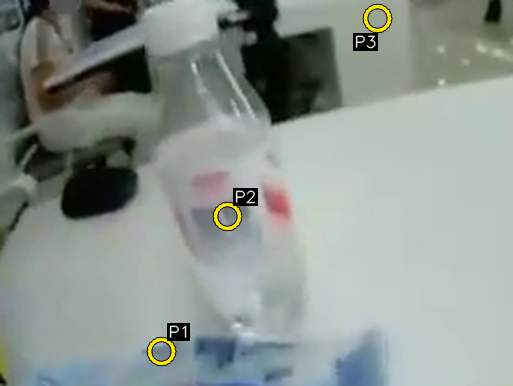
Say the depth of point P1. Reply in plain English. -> From where the picture was taken, point P1 is about 22.6 cm away.
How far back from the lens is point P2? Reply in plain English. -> From where the picture was taken, point P2 is about 18.2 cm away.
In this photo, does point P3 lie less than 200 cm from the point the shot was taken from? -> Yes.
